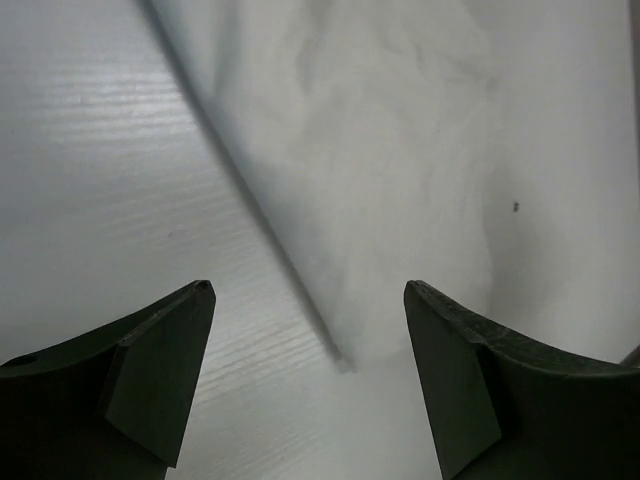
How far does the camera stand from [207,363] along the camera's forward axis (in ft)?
0.618

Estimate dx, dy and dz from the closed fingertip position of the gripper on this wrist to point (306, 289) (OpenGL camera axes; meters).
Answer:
(-0.003, -0.008, -0.067)

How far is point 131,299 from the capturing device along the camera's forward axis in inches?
6.76

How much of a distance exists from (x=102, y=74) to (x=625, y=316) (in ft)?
1.822

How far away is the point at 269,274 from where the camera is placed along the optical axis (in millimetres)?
206

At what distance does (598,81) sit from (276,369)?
1.421 ft

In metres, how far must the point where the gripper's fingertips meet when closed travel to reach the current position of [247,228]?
0.064

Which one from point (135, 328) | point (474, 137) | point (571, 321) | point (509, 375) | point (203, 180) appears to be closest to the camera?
point (509, 375)

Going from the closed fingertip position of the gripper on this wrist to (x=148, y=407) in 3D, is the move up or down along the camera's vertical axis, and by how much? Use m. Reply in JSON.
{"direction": "down", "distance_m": 0.023}

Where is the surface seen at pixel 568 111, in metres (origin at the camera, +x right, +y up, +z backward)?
(0.234, 0.128, -0.368)

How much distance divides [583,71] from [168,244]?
0.422 meters

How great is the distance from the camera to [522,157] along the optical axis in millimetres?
328

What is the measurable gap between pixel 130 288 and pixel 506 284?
0.924ft

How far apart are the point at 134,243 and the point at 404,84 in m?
0.191

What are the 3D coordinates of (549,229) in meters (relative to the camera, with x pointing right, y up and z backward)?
(0.208, 0.015, -0.356)

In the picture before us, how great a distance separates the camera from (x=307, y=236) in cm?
20.8

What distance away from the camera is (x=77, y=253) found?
0.158 metres

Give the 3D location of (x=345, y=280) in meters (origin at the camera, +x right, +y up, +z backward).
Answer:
(0.013, -0.020, -0.222)

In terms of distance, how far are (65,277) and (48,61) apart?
87mm

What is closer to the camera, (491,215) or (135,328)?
(135,328)

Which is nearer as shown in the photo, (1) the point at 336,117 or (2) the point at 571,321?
(1) the point at 336,117

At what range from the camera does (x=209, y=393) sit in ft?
0.617

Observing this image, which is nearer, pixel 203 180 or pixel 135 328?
pixel 135 328

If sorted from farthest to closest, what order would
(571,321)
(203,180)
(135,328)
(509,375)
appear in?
(571,321) > (203,180) > (135,328) > (509,375)

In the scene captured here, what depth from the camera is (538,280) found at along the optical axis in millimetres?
349

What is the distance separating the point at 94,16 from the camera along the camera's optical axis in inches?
6.39

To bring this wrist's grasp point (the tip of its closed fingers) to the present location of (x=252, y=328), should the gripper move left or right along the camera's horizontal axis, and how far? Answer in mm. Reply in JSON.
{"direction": "left", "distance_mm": 30}
